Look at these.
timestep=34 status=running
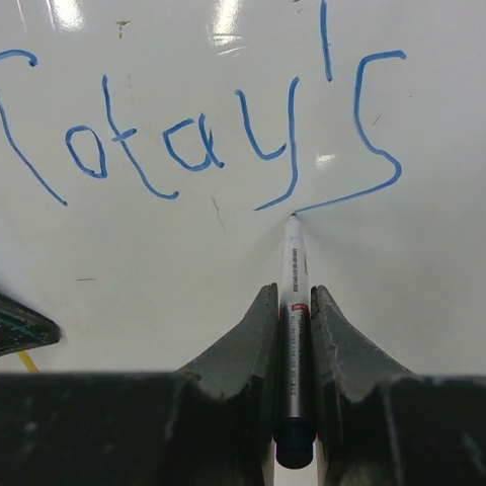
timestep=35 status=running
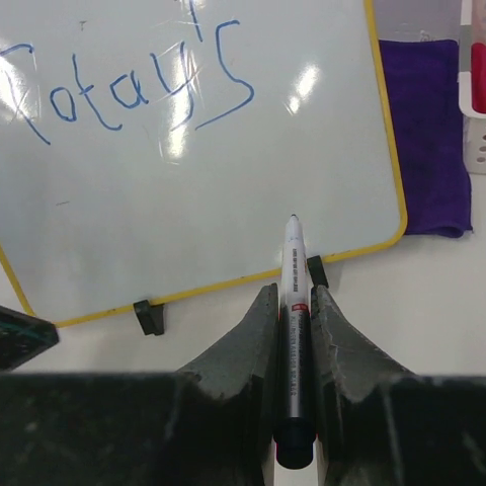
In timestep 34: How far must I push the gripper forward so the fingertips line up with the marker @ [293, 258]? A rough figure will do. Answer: 0.02 meters from the fingertips.
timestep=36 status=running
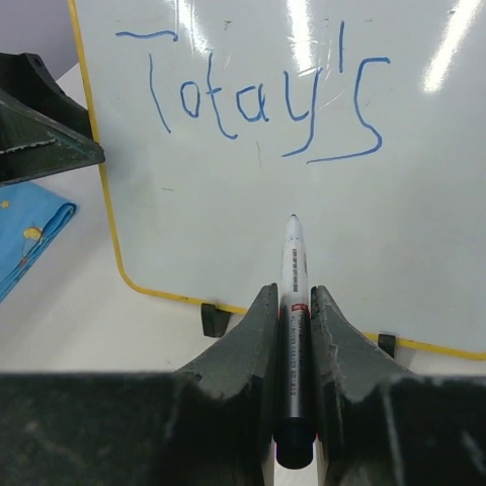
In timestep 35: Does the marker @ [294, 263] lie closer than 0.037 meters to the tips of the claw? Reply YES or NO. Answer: YES
